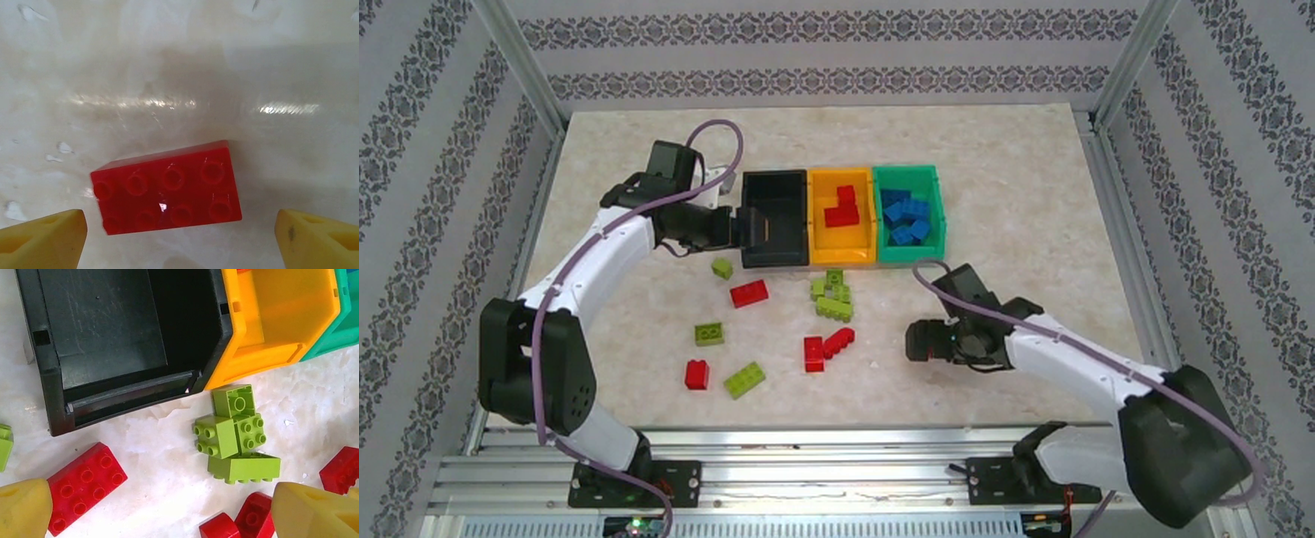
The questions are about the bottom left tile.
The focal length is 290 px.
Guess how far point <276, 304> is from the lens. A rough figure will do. Roughly 11 in.
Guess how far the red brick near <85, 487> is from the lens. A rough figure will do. Roughly 8 in.
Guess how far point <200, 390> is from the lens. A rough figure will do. Roughly 9 in.
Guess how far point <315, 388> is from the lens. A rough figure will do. Roughly 14 in.
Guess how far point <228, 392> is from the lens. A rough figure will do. Roughly 10 in.
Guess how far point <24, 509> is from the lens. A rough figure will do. Roughly 3 in.
